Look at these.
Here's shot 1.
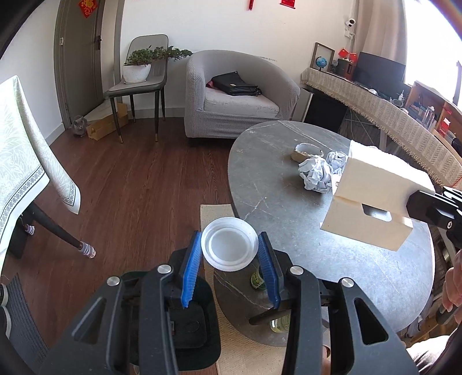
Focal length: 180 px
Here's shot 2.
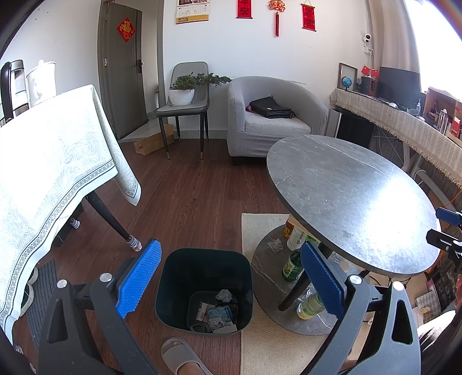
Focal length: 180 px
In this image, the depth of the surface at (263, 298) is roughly 0.472 metres.
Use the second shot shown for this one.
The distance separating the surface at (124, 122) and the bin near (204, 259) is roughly 2.350 metres.
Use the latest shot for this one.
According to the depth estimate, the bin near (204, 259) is 0.474 metres from the camera.
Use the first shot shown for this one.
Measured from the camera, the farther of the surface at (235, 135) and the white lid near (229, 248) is the surface at (235, 135).
